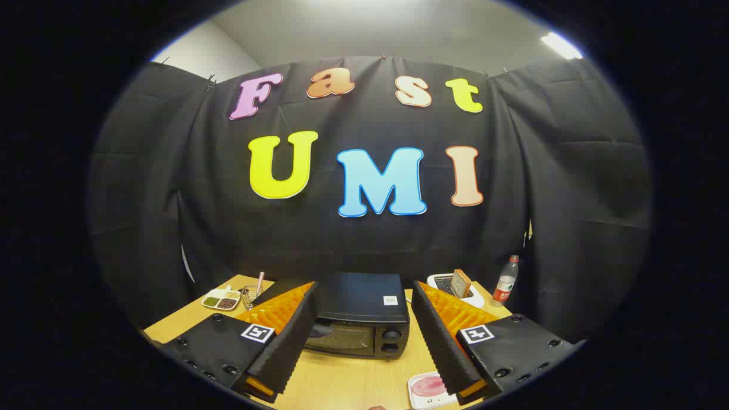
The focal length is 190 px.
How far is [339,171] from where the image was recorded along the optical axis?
28.43 inches

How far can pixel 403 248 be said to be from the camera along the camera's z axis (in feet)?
2.375

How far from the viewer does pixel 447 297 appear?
0.105 meters

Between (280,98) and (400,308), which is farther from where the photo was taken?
(280,98)

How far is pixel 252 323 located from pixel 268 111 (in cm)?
95.5

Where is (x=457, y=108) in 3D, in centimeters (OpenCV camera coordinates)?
(44.9, -54.3, 73.4)

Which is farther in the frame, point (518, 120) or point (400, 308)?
point (518, 120)

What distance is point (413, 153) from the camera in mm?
726

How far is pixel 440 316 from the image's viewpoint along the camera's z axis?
0.274 feet

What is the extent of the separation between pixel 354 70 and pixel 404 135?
509 mm

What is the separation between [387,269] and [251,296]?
559 millimetres

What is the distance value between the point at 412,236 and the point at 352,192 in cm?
30.8

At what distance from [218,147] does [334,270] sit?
2.871ft

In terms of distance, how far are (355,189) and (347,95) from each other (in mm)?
503

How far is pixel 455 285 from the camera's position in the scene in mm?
434

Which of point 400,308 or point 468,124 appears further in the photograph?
point 468,124

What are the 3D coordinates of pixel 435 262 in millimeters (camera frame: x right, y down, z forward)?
(295, 278, 728)

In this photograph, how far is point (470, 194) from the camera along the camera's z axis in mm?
730

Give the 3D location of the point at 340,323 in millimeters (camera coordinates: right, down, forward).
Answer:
(-47, 249, 284)

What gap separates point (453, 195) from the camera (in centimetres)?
73.0

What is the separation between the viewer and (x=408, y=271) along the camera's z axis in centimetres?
72.3
